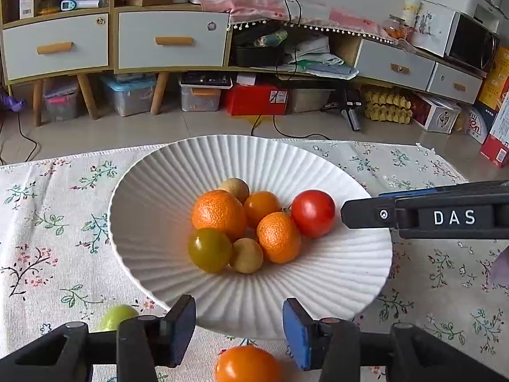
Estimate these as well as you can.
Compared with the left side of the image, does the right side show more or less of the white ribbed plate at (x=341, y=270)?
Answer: more
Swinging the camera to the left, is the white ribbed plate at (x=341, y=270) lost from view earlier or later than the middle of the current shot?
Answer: earlier
